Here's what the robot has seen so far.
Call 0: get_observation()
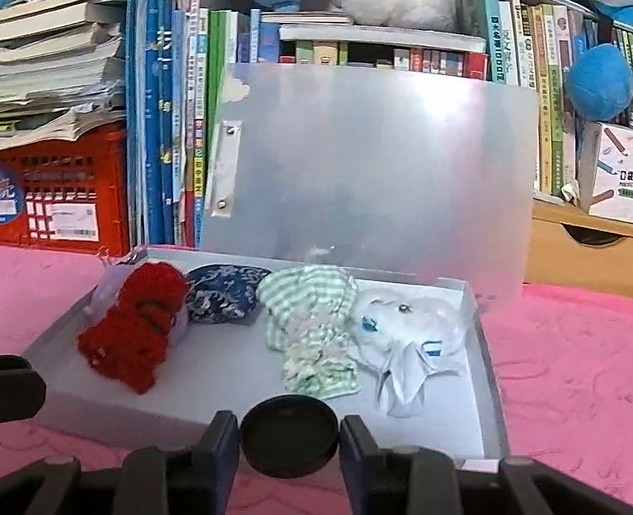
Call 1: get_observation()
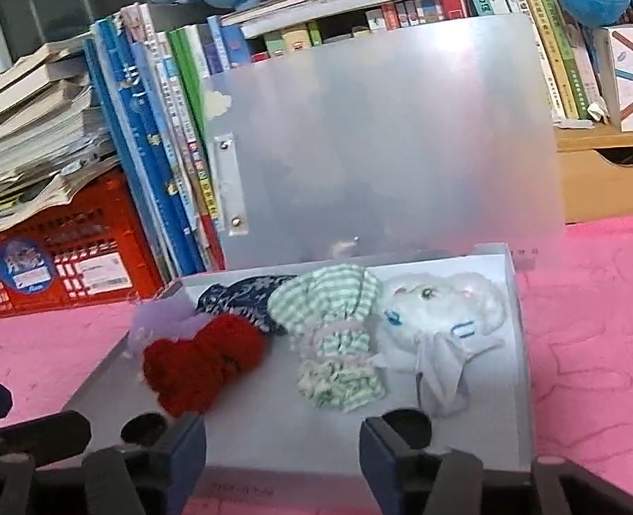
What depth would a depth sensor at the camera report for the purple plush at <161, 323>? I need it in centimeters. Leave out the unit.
38.5
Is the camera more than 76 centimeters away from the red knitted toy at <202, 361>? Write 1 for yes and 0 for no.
0
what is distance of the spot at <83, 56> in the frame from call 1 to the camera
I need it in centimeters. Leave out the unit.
48.0
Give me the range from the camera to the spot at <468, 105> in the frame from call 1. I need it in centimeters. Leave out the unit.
40.9
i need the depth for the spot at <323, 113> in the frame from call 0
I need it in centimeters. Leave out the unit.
48.6
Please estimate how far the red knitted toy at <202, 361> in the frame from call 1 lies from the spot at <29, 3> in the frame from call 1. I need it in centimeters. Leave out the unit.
80.6
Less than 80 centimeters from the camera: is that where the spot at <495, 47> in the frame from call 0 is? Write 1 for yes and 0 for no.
1
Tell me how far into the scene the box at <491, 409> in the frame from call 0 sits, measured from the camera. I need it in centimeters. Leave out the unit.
27.9
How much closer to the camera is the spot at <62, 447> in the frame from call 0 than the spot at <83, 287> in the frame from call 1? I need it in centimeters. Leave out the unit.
29.9
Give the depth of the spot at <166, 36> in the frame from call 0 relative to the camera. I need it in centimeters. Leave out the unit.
46.5
